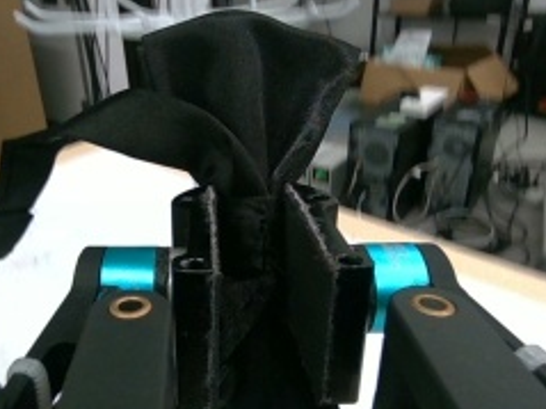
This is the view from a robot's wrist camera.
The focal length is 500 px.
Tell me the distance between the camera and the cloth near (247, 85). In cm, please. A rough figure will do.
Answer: 11
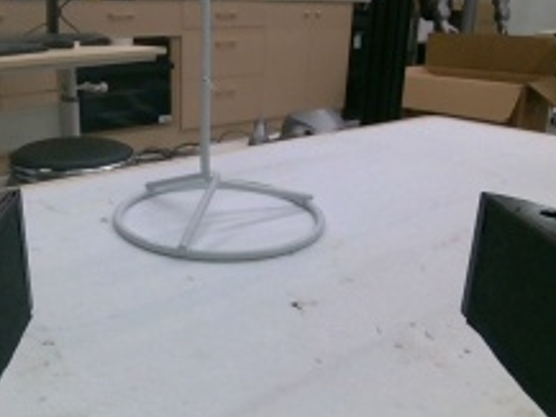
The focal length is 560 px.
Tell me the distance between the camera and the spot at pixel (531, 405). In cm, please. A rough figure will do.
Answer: 23
